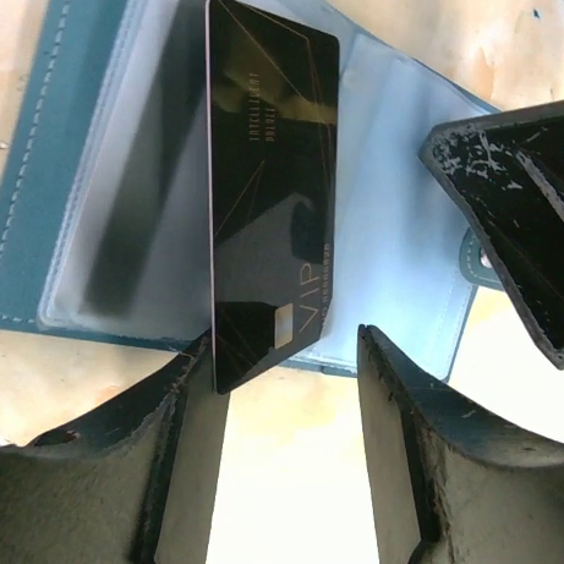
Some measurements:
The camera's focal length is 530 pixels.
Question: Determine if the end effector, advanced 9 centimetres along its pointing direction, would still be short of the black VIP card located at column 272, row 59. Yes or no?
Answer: No

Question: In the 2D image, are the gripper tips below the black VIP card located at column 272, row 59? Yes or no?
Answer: Yes.

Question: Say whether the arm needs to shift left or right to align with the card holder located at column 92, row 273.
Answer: For the card holder located at column 92, row 273, it's left.

